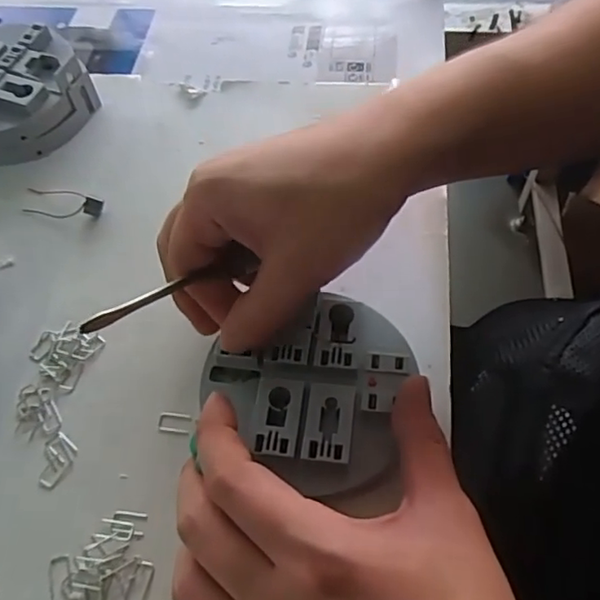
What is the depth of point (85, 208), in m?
0.36
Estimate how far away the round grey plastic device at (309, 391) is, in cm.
28.1
